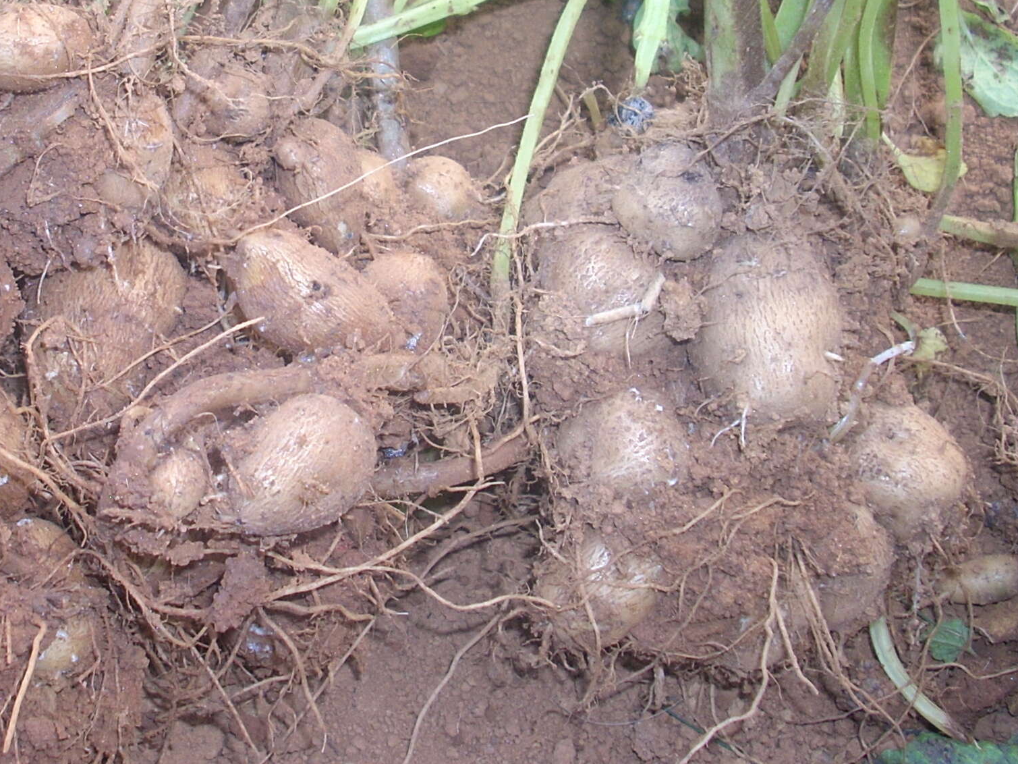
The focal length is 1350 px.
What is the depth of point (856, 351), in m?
0.459
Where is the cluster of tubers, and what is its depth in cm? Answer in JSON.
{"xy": [714, 424], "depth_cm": 45.3}
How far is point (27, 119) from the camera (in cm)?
43.1
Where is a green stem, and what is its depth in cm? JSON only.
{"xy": [540, 111], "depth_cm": 48.7}
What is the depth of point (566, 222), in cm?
47.2
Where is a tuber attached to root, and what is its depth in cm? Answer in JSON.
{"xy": [772, 333], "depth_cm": 45.0}
